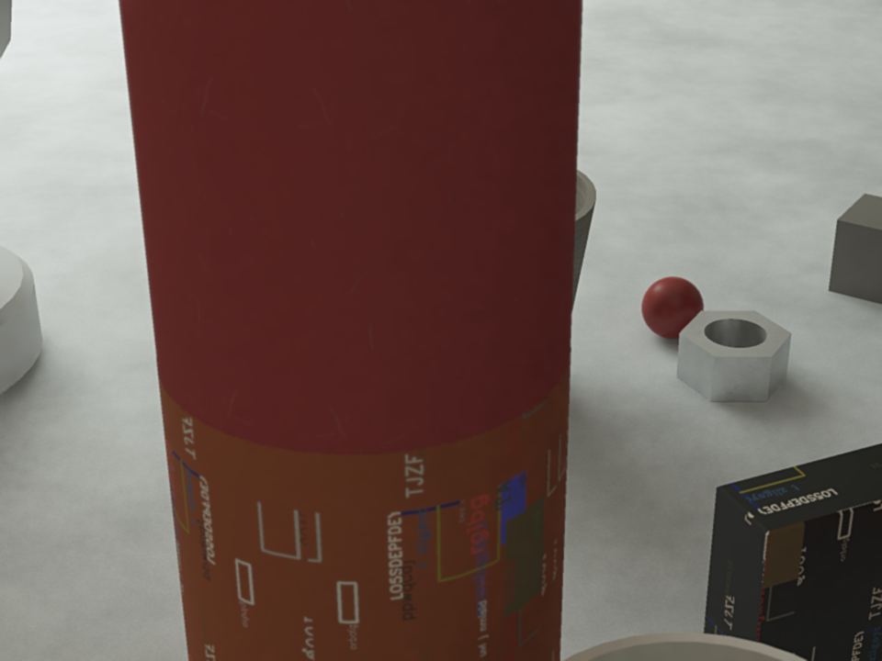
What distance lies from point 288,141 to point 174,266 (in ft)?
0.138

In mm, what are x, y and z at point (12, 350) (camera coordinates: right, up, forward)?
(-170, -8, 620)

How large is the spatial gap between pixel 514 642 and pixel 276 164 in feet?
0.403

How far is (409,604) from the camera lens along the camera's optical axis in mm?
314

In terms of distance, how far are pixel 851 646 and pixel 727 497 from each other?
0.061m

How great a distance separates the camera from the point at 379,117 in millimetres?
265

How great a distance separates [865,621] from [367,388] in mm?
208

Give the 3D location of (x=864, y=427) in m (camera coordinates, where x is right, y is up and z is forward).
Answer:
(0.162, -0.037, 0.597)

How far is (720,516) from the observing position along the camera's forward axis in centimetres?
42.5

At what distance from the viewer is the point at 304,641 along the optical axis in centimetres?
31.9

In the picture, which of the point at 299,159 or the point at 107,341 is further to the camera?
the point at 107,341

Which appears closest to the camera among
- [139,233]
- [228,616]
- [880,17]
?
[228,616]

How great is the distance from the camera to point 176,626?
0.495 m

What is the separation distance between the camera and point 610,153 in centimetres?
84.9

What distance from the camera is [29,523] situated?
1.790 feet

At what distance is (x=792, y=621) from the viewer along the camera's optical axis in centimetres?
42.2

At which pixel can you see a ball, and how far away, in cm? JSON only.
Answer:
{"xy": [671, 306], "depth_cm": 64.5}

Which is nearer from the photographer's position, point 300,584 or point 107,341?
point 300,584
